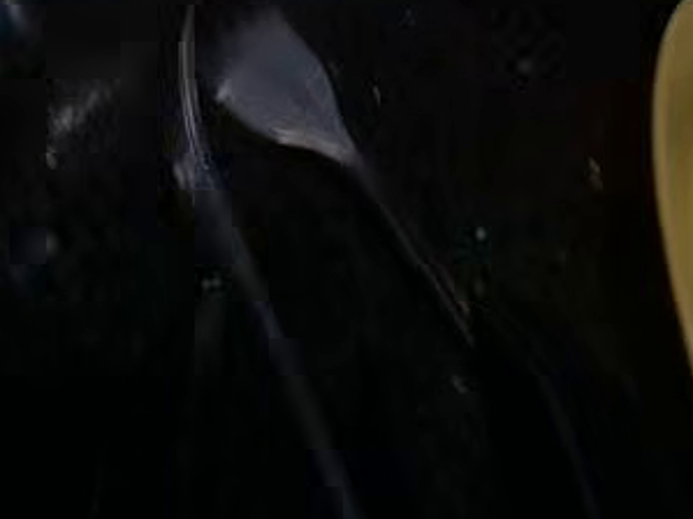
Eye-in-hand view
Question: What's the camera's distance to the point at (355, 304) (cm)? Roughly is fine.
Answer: approx. 12 cm

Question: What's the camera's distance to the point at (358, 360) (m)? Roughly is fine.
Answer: approx. 0.12 m

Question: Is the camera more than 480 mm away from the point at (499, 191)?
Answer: nope

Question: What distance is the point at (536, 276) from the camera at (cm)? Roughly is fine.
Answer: approx. 20 cm

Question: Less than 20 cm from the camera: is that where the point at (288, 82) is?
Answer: yep

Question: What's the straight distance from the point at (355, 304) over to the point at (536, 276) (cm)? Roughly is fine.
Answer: approx. 8 cm

